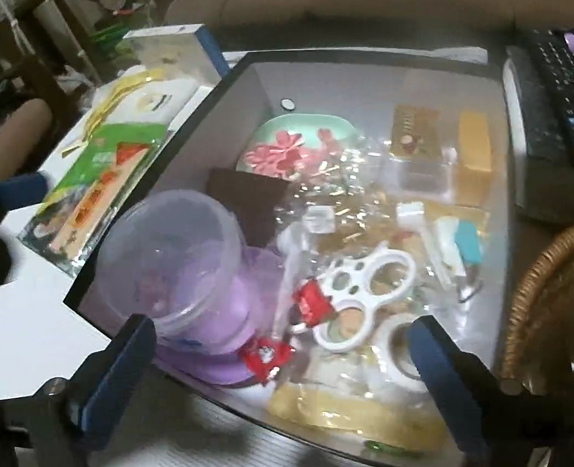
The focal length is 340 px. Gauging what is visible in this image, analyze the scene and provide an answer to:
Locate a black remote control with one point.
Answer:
[570, 105]

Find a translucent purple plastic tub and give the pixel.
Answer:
(174, 261)

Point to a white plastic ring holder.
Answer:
[365, 288]

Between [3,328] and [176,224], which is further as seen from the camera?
[3,328]

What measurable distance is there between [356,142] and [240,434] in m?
0.320

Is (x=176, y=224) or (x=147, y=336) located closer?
(x=147, y=336)

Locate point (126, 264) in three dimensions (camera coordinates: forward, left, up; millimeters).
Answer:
(240, 124, -25)

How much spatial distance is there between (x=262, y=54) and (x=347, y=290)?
285 mm

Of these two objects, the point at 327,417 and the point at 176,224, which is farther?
the point at 176,224

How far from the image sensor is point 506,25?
0.643 m

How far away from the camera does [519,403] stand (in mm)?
63

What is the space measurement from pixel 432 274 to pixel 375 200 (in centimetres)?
7.5

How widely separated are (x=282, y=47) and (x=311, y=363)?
41.47 inches

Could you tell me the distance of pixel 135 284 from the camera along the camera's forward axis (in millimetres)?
238

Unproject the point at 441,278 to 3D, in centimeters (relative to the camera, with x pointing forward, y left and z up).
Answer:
(22.5, -11.2, -3.3)

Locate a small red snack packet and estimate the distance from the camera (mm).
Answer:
[314, 302], 246 mm

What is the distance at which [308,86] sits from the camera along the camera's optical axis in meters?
0.365

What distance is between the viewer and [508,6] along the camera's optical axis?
0.614 metres

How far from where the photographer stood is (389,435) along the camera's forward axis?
0.584 ft

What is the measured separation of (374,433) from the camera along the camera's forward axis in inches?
7.05

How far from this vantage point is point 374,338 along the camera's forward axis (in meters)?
0.205

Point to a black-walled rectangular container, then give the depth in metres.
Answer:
(202, 113), 0.314 metres
